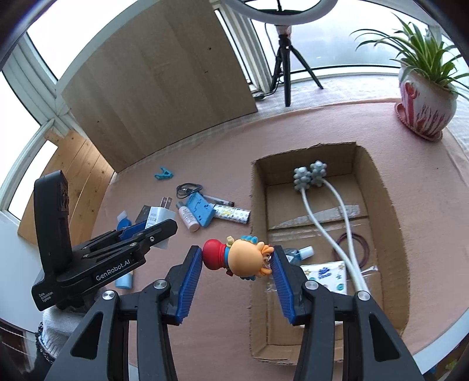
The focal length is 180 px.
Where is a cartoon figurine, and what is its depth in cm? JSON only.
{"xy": [245, 257], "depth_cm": 10.9}
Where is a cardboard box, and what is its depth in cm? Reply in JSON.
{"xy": [279, 219], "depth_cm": 26.0}
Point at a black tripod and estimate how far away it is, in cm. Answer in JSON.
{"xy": [282, 57], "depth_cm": 32.4}
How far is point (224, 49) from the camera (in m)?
0.308
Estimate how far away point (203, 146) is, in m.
0.430
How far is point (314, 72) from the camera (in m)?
0.435
